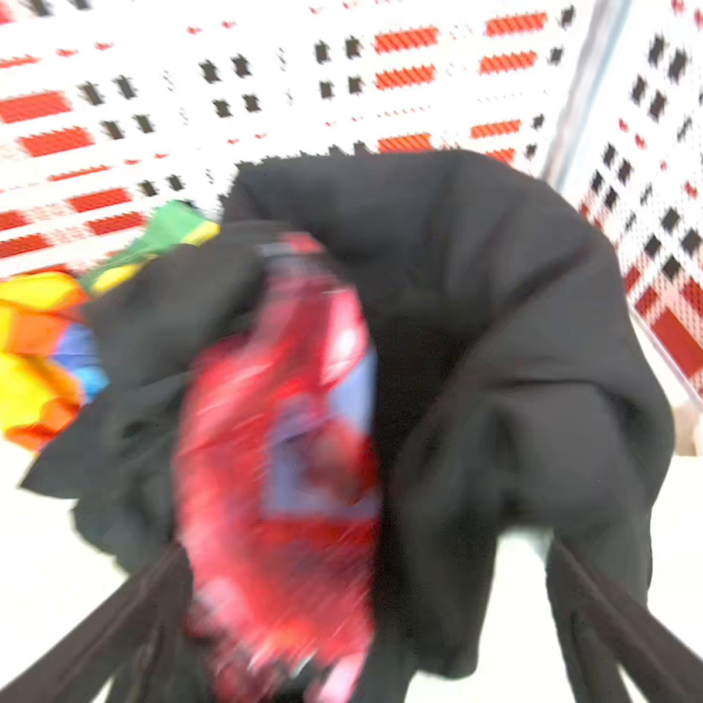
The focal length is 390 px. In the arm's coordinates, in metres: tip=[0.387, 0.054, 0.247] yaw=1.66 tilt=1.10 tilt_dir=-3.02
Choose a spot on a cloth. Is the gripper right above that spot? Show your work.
Cloth: pixel (495, 257)
Spot straight below the gripper: (386, 623)
Gap right in the image ≈ 0.063 m
Gap up in the image ≈ 0.136 m
Image right, in the arm's axes = (cos(yaw), sin(yaw)) = (cos(1.66), sin(1.66)) = (-0.089, 0.996)
Image up, in the arm's axes = (-sin(yaw), cos(yaw)) = (-0.996, -0.089)
Move = gap right · image right + gap up · image up = 0.063 · (-0.089, 0.996) + 0.136 · (-0.996, -0.089) = (-0.141, 0.051) m
New position = tip + move = (0.387, 0.054) + (-0.141, 0.051) = (0.246, 0.105) m
Distance to move = √((-0.141)² + 0.051²) = 0.150 m
Lined up (within 0.02 m)? 0.150 ≥ 0.02, so no
